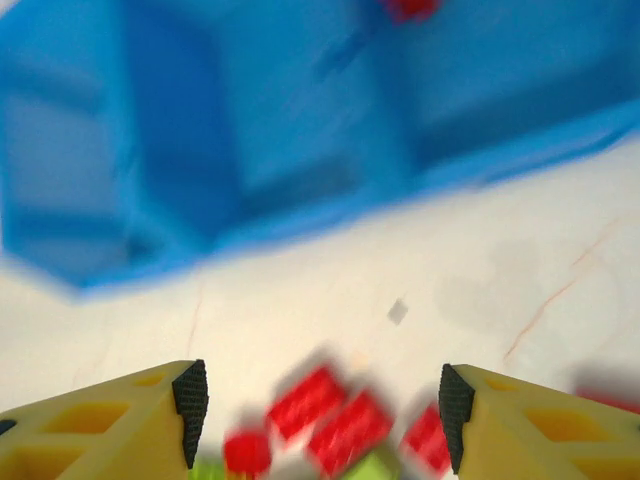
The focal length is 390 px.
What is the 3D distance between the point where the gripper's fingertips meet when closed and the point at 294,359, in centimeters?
23.3

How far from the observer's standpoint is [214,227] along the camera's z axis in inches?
11.62

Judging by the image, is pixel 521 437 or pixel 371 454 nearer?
pixel 521 437

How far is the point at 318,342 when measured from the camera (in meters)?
0.309

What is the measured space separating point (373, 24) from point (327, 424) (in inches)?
11.71

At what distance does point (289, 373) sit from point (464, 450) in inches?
9.97

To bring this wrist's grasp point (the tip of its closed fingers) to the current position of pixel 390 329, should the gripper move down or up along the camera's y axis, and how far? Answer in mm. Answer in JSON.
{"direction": "down", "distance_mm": 31}

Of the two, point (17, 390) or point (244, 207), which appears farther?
point (17, 390)

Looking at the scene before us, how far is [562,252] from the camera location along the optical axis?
0.241 m

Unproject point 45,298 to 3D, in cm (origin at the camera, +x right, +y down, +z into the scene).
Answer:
(-32.4, 6.9, 46.2)

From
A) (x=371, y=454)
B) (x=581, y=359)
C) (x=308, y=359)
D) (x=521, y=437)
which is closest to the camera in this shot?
(x=521, y=437)

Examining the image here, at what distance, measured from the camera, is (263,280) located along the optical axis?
33.3 centimetres

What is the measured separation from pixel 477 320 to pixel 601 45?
183mm

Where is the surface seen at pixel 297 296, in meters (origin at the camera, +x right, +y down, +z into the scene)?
(-0.017, 0.046, 0.318)

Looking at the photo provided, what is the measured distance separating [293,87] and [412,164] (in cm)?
12.1

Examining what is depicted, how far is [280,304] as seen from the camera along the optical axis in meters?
0.325

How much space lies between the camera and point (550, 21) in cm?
24.5

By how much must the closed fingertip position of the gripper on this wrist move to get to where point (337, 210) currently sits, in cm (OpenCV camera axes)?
(1.1, -5.2, 15.4)

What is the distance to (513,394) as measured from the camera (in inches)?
2.90

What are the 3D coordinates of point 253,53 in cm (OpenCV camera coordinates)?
(-5.6, -16.2, 34.0)

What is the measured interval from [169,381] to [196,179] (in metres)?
0.235

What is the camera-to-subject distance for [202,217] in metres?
0.287

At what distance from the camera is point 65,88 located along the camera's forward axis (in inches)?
15.13

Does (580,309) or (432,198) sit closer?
(580,309)

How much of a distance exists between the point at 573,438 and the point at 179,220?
0.247m

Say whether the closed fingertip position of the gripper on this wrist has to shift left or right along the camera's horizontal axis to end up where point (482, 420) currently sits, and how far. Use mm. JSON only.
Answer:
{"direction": "right", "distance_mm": 29}

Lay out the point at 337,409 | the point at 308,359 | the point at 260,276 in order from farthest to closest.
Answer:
the point at 260,276
the point at 308,359
the point at 337,409
